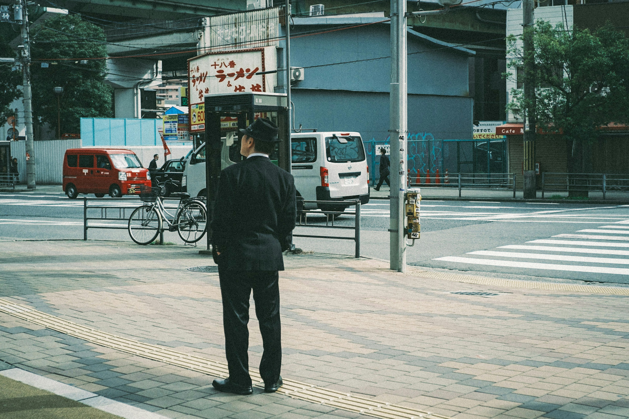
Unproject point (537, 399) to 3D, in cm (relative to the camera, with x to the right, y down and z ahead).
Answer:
(139, 118, 415)

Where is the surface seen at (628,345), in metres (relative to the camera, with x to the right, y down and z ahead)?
(2.57, 1.12, 5.47)

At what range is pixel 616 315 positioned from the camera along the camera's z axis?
6836 millimetres

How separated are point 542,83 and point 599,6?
20.8 ft

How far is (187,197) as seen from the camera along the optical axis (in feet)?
43.6

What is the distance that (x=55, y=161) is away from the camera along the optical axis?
41.4 meters

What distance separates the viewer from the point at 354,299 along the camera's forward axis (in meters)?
7.67

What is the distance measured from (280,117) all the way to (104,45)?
126 ft

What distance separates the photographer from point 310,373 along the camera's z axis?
4.79 m

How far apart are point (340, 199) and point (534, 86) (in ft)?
34.3

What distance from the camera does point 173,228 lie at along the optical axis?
12.7 metres

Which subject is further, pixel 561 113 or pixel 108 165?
pixel 108 165

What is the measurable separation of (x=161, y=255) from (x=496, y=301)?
603 centimetres

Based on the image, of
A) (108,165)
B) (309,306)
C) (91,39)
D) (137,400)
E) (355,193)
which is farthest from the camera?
(91,39)

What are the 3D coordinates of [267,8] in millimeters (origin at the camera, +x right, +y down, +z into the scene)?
(-2256, -9738, 32375)

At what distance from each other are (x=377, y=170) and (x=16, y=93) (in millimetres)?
25971

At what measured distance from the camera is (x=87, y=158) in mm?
28719

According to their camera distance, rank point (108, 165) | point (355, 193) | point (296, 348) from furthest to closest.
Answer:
point (108, 165)
point (355, 193)
point (296, 348)

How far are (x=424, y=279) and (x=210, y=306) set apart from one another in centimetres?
352

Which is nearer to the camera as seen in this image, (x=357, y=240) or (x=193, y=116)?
(x=357, y=240)

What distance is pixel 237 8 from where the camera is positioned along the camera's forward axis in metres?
45.8

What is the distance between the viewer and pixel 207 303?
7230mm

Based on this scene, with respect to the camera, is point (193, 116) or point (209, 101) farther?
point (193, 116)
